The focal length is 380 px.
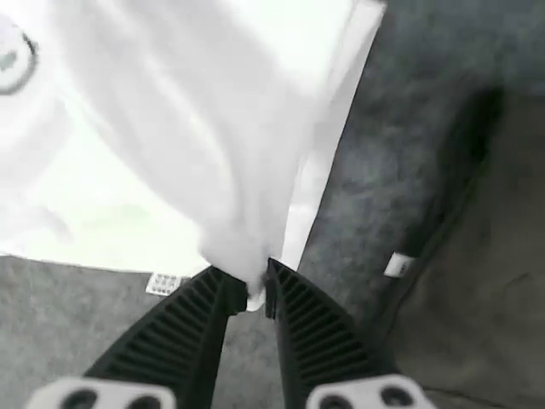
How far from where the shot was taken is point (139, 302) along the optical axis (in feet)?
0.701

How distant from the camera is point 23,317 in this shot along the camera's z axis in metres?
0.222

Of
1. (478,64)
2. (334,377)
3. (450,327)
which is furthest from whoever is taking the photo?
(450,327)

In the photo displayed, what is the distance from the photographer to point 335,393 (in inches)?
2.93

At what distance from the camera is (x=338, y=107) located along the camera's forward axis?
0.528 ft

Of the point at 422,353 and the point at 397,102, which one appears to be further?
the point at 422,353

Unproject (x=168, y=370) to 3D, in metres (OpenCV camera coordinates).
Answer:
(-0.024, 0.035, 0.083)

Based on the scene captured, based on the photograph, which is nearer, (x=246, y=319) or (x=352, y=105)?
(x=352, y=105)

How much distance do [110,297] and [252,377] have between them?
0.098 meters

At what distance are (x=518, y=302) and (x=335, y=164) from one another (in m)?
0.108

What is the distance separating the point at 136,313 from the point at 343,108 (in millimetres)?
159

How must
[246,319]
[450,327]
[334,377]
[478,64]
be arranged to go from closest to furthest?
[334,377]
[478,64]
[450,327]
[246,319]

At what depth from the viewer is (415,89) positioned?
15.7 centimetres

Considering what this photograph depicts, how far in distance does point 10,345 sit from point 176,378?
21.5 cm

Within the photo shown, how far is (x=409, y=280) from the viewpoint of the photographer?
17.0 cm

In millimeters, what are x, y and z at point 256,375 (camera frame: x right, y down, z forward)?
(-14, 105, 237)

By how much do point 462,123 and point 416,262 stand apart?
0.061 meters

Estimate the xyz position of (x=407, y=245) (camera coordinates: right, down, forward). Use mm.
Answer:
(63, 20, 189)

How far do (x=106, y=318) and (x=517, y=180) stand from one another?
0.713 feet

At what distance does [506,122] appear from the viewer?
147 millimetres

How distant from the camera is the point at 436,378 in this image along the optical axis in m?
0.196

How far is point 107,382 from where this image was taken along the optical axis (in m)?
0.076

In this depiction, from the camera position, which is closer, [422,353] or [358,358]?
[358,358]
